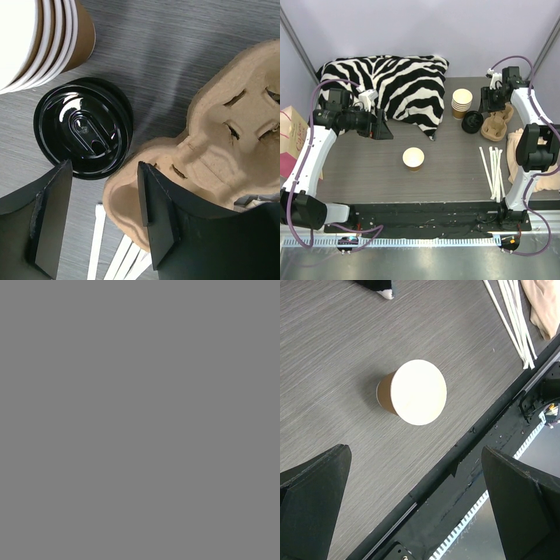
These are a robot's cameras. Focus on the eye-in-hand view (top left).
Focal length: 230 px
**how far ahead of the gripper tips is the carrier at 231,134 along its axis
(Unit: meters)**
Approx. 0.059 meters

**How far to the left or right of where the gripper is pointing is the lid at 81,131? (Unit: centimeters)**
2.3 centimeters to the left

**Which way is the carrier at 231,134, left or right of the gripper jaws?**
Right

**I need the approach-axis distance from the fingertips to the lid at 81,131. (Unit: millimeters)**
Approx. 63 millimeters

